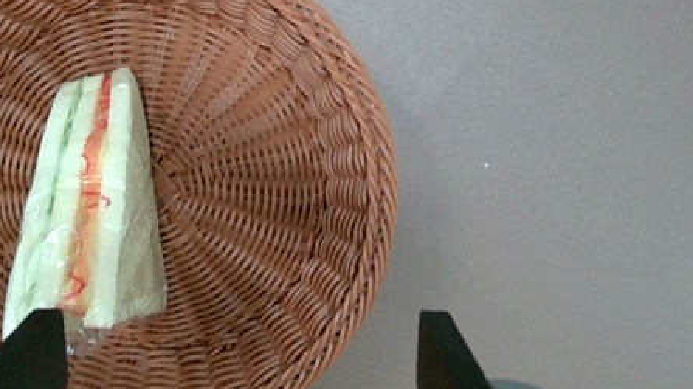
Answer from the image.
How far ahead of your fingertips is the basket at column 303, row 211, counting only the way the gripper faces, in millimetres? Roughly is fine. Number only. 203
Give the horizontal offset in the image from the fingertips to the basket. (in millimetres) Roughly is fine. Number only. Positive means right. +21
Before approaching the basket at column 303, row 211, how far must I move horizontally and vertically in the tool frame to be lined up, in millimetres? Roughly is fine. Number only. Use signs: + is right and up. +21, -33
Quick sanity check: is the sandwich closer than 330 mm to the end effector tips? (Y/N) Y.
